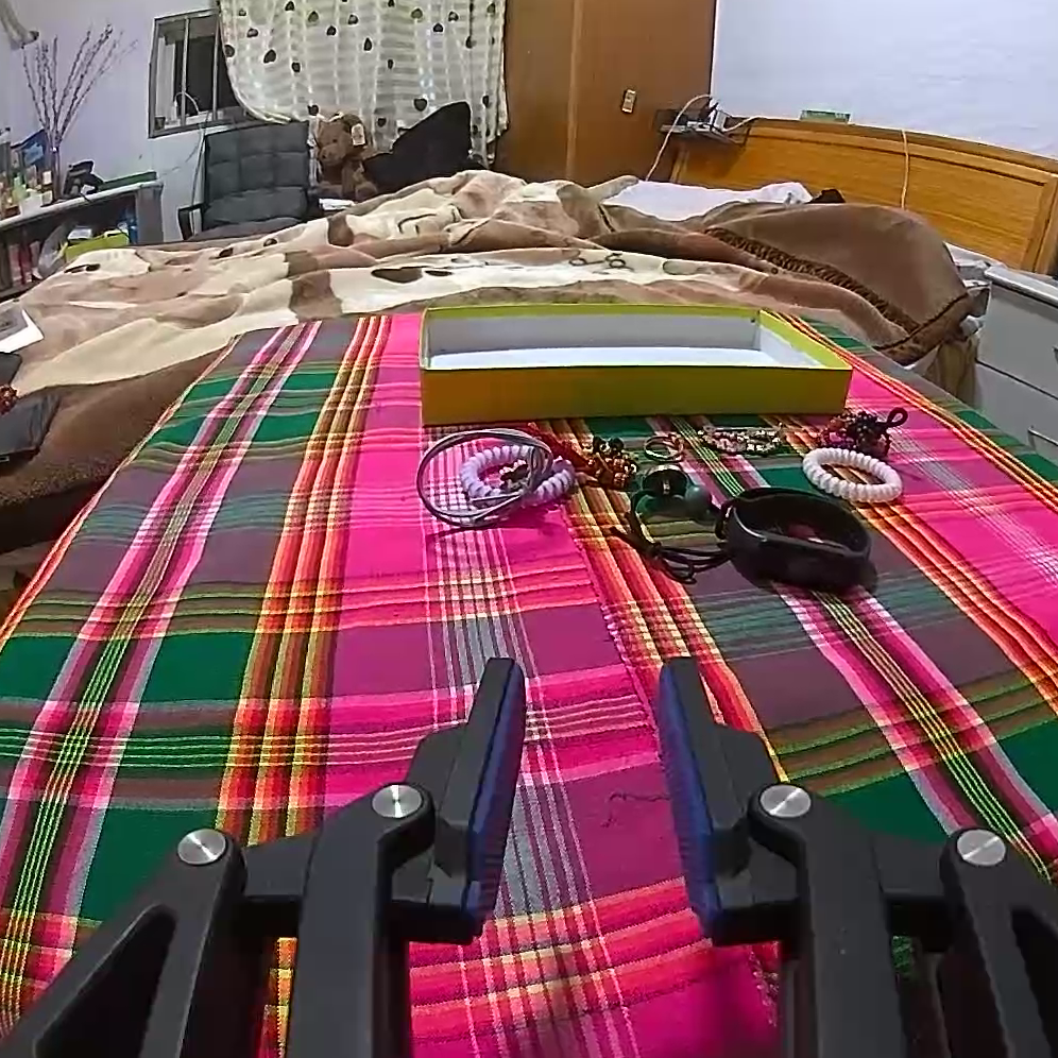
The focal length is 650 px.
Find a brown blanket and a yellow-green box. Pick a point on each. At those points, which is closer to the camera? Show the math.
Brown blanket: at (341, 270), depth ≈ 92.4 cm
Yellow-green box: at (666, 365), depth ≈ 37.7 cm
Comparison: 37.7 < 92.4
Closer: yellow-green box
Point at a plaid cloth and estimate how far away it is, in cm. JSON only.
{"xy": [241, 638], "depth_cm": 20.1}
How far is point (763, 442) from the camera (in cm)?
36.9
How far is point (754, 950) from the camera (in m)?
0.12
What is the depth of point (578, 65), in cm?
183.5
